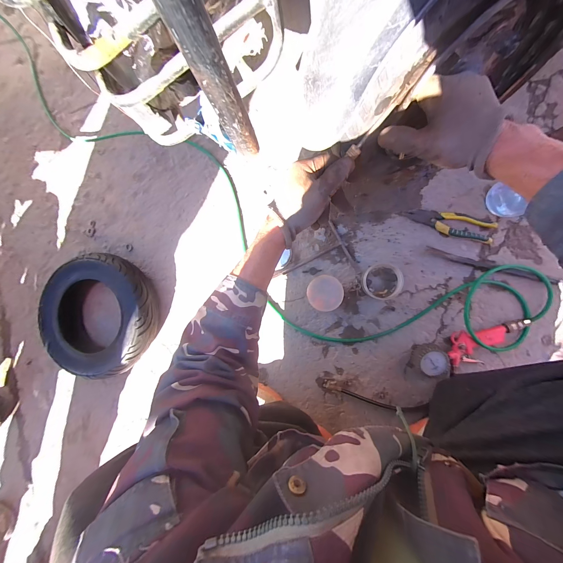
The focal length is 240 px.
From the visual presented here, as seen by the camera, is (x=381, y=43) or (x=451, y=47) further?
(x=451, y=47)

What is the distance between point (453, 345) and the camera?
1.758 feet

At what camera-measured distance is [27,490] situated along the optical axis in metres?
0.700

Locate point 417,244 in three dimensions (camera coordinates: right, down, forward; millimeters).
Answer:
(324, -88, 572)

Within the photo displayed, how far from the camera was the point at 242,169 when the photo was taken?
650 millimetres

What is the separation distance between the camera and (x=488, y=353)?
1.793 feet

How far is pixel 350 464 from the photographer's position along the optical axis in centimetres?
19.2

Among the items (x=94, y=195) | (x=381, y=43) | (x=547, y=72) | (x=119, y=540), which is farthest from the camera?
(x=94, y=195)

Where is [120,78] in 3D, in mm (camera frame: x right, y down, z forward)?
(-187, -236, 279)

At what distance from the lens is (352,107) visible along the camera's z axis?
249 mm

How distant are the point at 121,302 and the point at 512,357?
3.046 ft

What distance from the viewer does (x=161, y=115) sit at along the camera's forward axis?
1.094 ft

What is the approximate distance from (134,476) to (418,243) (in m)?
0.636

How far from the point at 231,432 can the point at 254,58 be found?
47.6 cm

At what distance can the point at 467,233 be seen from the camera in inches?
21.25

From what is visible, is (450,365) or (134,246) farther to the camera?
(134,246)

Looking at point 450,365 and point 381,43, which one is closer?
point 381,43

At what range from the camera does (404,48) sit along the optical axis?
226mm

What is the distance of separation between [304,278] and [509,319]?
0.470 metres

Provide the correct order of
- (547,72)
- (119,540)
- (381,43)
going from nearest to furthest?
(119,540) < (381,43) < (547,72)

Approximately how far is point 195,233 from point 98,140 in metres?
0.395

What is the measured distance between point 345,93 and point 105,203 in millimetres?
745

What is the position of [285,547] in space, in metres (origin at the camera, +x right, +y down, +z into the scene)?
(0.002, 0.152, 0.137)
